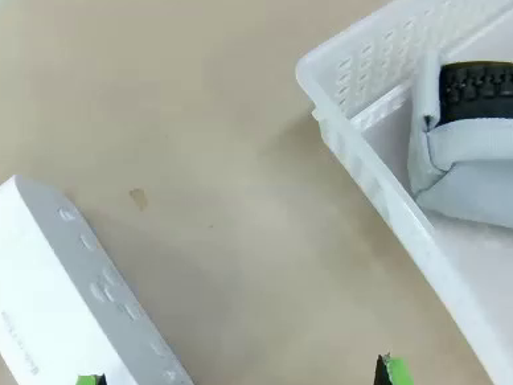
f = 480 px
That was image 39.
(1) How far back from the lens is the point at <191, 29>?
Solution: Around 27.6 cm
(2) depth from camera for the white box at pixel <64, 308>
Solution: Around 17.5 cm
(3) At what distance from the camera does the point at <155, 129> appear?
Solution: Around 26.4 cm
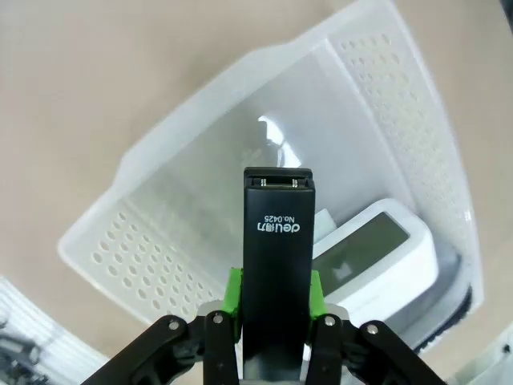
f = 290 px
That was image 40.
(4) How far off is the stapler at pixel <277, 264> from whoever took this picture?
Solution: Around 10.8 cm
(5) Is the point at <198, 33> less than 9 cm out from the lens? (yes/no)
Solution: No
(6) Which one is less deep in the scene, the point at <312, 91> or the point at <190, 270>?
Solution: The point at <312, 91>
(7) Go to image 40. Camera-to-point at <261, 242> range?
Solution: Around 10.7 cm
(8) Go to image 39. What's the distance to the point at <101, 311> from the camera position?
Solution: Around 18.5 cm
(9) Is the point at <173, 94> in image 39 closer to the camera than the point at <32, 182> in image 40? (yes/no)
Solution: No
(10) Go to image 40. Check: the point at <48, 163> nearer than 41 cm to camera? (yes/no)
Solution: Yes
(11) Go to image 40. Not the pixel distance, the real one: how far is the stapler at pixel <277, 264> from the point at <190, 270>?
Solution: Around 14.7 cm
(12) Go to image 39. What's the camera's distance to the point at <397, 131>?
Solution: Around 25.2 cm
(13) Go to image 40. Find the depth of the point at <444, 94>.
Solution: Around 20.1 cm
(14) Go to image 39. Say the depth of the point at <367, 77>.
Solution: Around 22.2 cm
